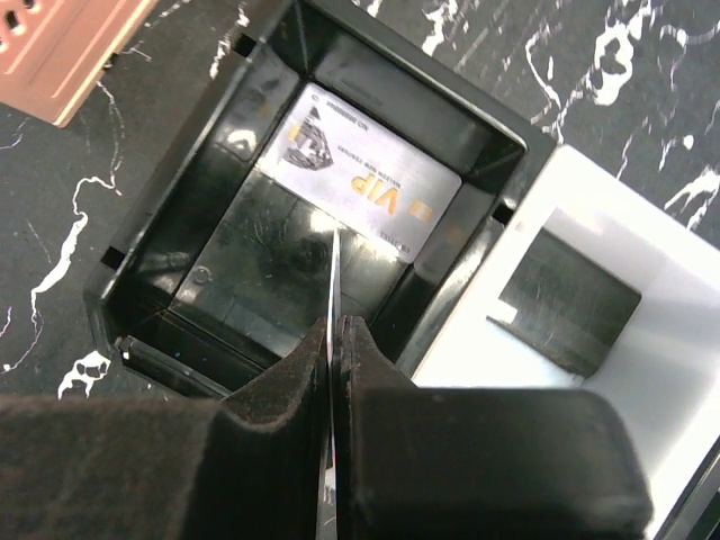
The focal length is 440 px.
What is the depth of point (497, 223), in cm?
16.3
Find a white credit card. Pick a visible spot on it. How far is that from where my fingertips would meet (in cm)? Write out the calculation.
Where the fingertips would meet: pixel (336, 324), depth: about 14.9 cm
White credit card: pixel (331, 154), depth: about 23.0 cm
Forward = object depth - fingertip depth = 23.0 - 14.9 = 8.1 cm
Right of the fingertips: about -0.7 cm
Down from the fingertips: about -7.9 cm
Straight-line distance = sqrt(forward^2 + right^2 + down^2) = sqrt(8.1^2 + (-0.7)^2 + (-7.9)^2) = 11.3 cm
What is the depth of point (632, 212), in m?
0.170
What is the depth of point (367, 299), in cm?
23.9
